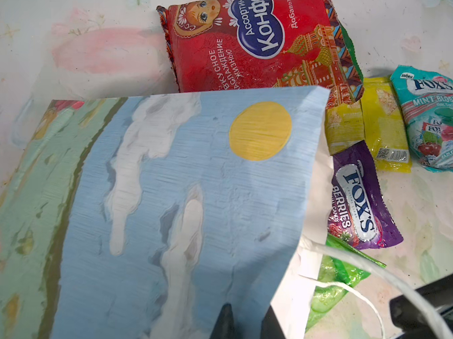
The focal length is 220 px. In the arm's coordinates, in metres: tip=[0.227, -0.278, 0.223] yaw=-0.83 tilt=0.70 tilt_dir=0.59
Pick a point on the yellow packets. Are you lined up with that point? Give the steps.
Yellow packets: at (384, 124)
Spot straight below the gripper: (246, 306)
Gap right in the picture ≈ 0.224 m
Gap up in the picture ≈ 0.173 m
Picture right, in the arm's axes = (cos(yaw), sin(yaw)) = (cos(-0.83), sin(-0.83)) = (0.675, -0.738)
Picture up, in the arm's axes = (-sin(yaw), cos(yaw)) = (0.738, 0.675)
Move = gap right · picture right + gap up · picture up = 0.224 · (0.675, -0.738) + 0.173 · (0.738, 0.675) = (0.279, -0.049) m
Goal = tip + move = (0.227, -0.278) + (0.279, -0.049) = (0.506, -0.327) m
Distance to move = √(0.279² + (-0.049)²) = 0.283 m
Lined up (within 0.02 m)? 0.283 ≥ 0.02, so no
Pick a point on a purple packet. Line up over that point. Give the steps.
Purple packet: at (363, 204)
Spot straight below the gripper: (246, 306)
Gap right in the picture ≈ 0.161 m
Gap up in the picture ≈ 0.061 m
Picture right, in the arm's axes = (cos(yaw), sin(yaw)) = (cos(-0.83), sin(-0.83)) = (0.675, -0.738)
Picture up, in the arm's axes = (-sin(yaw), cos(yaw)) = (0.738, 0.675)
Move = gap right · picture right + gap up · picture up = 0.161 · (0.675, -0.738) + 0.061 · (0.738, 0.675) = (0.154, -0.078) m
Goal = tip + move = (0.227, -0.278) + (0.154, -0.078) = (0.381, -0.356) m
Distance to move = √(0.154² + (-0.078)²) = 0.173 m
Lined up before the move (within 0.02 m)? 0.173 ≥ 0.02, so no
